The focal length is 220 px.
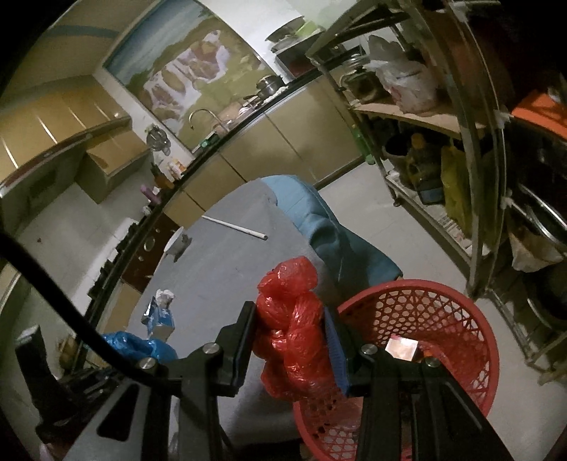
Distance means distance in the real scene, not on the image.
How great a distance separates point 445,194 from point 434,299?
1.644 ft

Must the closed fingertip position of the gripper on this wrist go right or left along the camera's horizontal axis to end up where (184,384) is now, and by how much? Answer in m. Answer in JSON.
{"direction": "left", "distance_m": 0.036}

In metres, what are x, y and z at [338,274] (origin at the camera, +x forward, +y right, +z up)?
(0.312, 0.076, -0.036)

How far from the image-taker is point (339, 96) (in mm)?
730

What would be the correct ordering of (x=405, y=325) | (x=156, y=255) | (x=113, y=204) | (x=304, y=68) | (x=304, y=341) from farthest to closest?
(x=113, y=204) > (x=304, y=68) > (x=156, y=255) > (x=405, y=325) > (x=304, y=341)

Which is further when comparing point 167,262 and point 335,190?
point 335,190

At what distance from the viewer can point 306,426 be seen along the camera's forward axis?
0.637ft

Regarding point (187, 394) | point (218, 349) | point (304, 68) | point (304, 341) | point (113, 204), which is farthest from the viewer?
point (113, 204)

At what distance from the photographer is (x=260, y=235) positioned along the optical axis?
0.419m

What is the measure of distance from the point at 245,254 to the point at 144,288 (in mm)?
801

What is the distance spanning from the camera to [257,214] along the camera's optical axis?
1.672 feet

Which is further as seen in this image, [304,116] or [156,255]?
[304,116]

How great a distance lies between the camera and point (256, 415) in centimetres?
20.4

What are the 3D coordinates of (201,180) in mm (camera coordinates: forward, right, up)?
(1539, -662, 535)

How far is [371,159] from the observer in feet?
4.692

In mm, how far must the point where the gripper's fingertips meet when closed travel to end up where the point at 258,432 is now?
206

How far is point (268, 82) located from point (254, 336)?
6.169 ft

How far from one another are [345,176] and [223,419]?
1663 mm

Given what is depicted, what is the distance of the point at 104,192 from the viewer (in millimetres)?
1269

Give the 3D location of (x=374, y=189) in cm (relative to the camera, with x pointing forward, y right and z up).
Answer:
(127.4, 55.9, 38.1)

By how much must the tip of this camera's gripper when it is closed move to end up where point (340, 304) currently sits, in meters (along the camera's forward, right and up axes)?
(0.162, 0.073, -0.040)

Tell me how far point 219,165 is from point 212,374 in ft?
5.337

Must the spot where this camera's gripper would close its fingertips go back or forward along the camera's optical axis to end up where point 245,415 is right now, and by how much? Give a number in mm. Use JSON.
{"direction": "forward", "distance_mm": 72}

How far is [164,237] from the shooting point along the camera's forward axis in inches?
46.31

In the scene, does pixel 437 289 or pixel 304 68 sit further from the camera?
pixel 304 68

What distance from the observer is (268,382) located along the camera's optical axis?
0.348 feet

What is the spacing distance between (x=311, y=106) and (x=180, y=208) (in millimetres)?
1189
